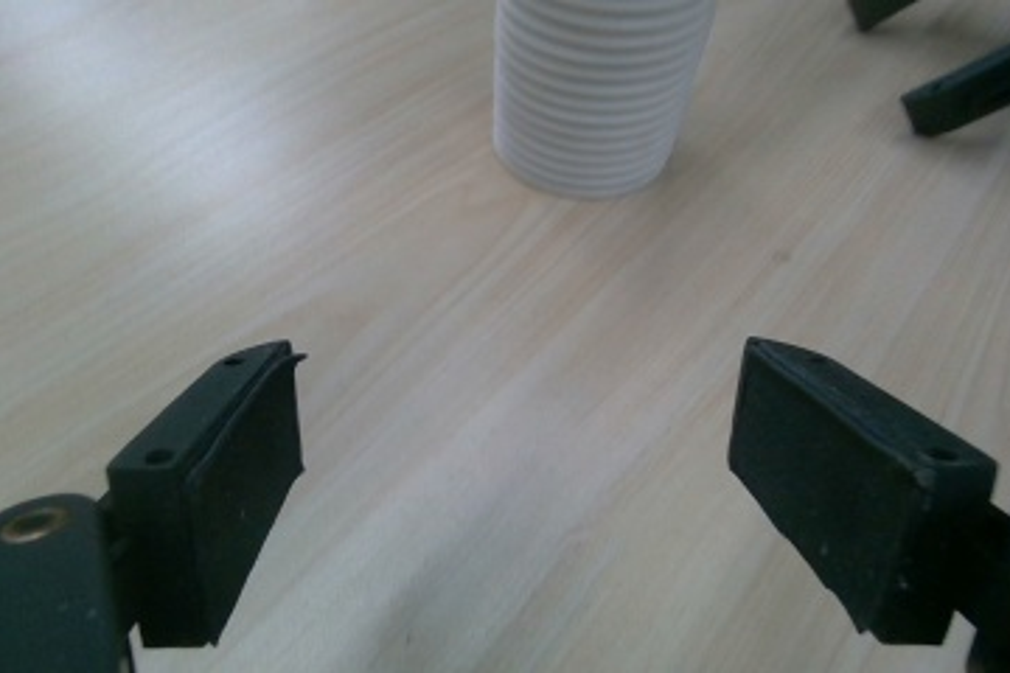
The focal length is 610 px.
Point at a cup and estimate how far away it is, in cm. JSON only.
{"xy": [596, 57], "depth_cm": 19.0}
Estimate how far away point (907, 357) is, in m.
0.190
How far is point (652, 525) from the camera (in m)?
0.160
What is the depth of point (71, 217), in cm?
22.9
